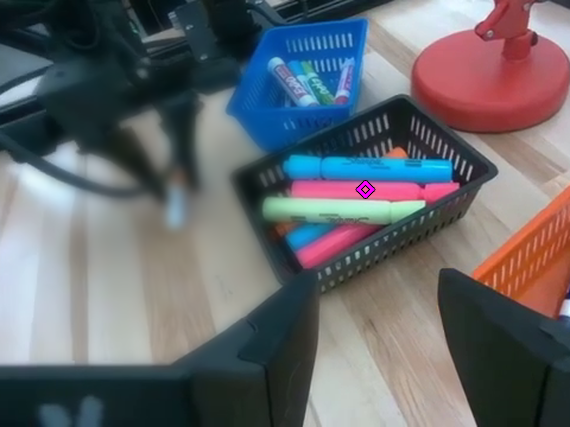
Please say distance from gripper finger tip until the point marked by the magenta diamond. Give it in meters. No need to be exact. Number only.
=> 0.17
